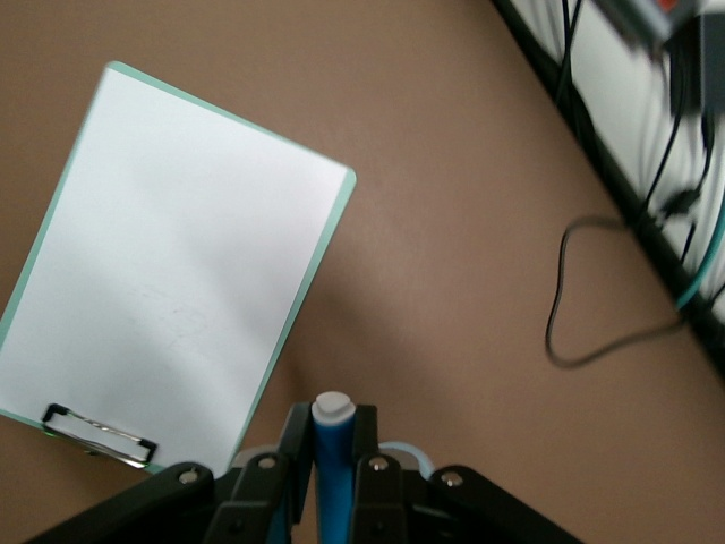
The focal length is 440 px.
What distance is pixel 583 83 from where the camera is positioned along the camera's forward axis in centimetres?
38.2

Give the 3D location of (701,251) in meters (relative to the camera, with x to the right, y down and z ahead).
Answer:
(0.307, -0.021, 0.396)

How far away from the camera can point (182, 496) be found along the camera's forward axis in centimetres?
10.3

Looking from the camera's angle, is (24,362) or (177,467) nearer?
(177,467)

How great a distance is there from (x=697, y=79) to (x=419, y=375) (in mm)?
340

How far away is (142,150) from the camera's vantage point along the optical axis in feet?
1.183

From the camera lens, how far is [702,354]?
404mm

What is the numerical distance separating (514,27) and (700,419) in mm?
399

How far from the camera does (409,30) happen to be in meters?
0.371

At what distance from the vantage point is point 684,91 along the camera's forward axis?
37.2 cm

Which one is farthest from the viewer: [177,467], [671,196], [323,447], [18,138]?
[671,196]

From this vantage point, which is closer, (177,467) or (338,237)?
(177,467)

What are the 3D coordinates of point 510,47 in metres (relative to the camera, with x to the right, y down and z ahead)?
(0.126, -0.197, 0.377)

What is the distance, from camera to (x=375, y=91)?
0.372 metres

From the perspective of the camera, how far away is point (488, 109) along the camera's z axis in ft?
1.244

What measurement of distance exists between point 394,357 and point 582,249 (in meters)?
0.194

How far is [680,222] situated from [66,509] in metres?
0.599
